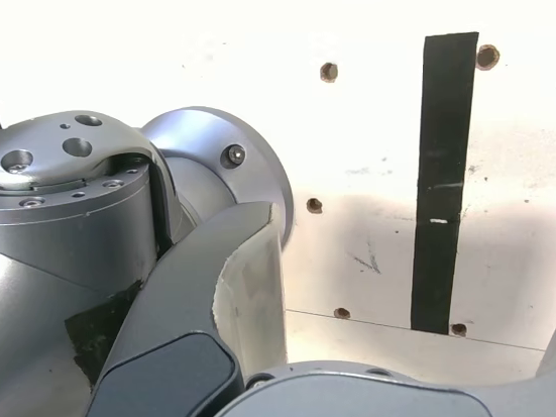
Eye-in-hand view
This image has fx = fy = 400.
The actual length of the thin black strip located at (445, 182) is close to 150 millimetres.
The thin black strip located at (445, 182) sits 183 millimetres from the camera.
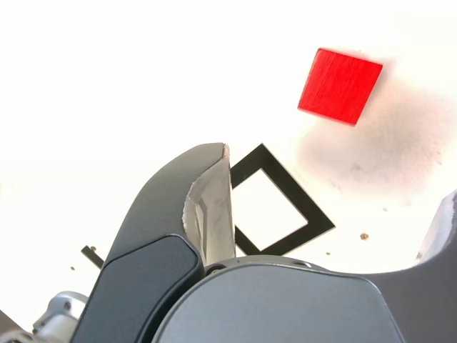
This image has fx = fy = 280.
The red cube located at (340, 85) sits 178 millimetres from the camera.
